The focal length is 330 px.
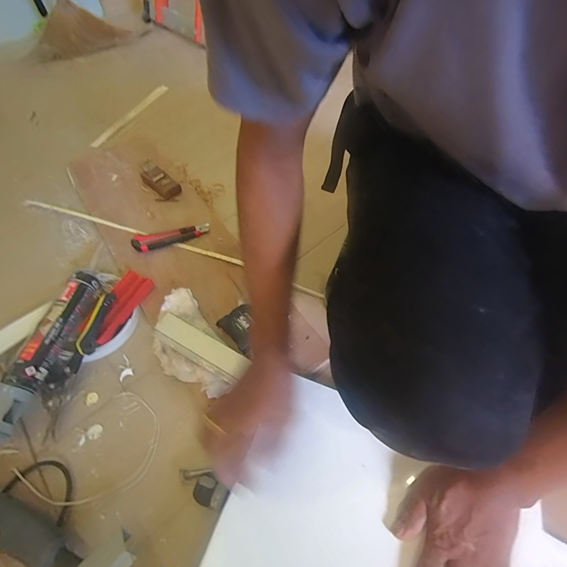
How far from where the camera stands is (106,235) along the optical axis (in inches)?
28.15

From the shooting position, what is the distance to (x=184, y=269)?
64.8 centimetres

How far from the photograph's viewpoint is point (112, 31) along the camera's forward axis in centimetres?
137.5

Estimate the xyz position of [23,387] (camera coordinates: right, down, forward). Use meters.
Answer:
(-0.388, 0.155, 0.486)

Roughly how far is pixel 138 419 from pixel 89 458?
79 millimetres

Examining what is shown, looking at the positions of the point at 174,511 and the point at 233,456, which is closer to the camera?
the point at 233,456

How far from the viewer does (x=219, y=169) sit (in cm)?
94.2

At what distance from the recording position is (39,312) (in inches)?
23.32

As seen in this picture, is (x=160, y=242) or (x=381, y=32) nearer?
(x=381, y=32)

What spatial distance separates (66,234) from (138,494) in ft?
1.872

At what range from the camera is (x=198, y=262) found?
657mm

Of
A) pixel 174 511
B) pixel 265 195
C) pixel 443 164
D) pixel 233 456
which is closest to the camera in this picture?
pixel 443 164

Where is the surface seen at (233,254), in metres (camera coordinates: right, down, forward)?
(-0.101, -0.059, 0.663)

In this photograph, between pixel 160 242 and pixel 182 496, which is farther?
pixel 160 242

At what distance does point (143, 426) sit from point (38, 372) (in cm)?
17.9

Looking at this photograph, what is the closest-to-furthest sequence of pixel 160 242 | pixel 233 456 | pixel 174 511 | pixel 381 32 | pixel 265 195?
pixel 381 32
pixel 265 195
pixel 233 456
pixel 174 511
pixel 160 242

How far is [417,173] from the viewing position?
12.62 inches

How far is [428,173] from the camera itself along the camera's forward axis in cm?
31.4

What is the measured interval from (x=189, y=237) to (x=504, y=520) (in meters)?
0.660

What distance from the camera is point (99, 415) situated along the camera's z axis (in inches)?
20.32

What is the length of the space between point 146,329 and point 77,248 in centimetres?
28.3

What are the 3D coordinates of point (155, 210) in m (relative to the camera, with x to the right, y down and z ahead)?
(-0.291, -0.166, 0.740)

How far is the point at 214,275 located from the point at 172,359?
18.0cm
